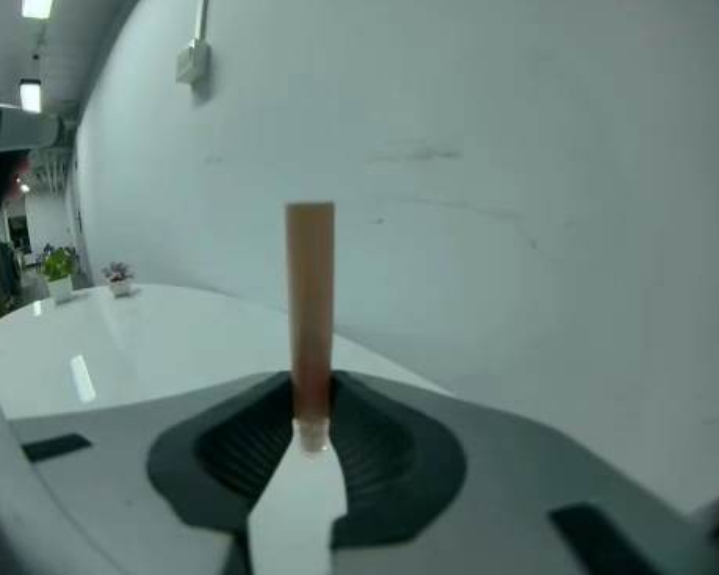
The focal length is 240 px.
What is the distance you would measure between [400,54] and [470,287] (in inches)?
12.46

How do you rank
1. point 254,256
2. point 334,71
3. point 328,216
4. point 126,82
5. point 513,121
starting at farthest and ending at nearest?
point 126,82 > point 254,256 > point 334,71 > point 513,121 > point 328,216

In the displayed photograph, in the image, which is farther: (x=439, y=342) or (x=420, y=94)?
(x=439, y=342)

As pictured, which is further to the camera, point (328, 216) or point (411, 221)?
point (411, 221)

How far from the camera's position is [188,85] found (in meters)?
0.366

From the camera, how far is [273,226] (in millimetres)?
392

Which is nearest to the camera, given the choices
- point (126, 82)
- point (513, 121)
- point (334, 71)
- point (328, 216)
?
point (328, 216)

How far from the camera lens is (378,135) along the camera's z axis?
10.85 inches

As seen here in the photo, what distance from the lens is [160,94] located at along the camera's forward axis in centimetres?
41.8

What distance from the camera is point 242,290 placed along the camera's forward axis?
18.96 inches

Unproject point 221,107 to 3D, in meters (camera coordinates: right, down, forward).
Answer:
(-0.278, -0.375, 0.352)

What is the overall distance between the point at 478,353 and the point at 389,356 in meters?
0.131

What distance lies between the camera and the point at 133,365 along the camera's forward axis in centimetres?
24.3

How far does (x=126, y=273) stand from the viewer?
1.438ft

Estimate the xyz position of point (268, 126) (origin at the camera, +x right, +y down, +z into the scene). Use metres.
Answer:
(-0.150, -0.278, 0.329)

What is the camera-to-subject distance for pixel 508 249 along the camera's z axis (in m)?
0.266

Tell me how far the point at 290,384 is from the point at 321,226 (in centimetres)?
7.1

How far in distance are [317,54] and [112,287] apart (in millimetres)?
716

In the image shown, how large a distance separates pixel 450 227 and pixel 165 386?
0.406 m

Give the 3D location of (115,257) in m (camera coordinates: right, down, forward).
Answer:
(-1.487, -0.132, 0.983)

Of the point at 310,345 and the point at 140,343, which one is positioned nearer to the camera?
the point at 310,345

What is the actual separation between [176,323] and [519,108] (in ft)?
2.031

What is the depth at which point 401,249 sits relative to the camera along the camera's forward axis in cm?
31.7
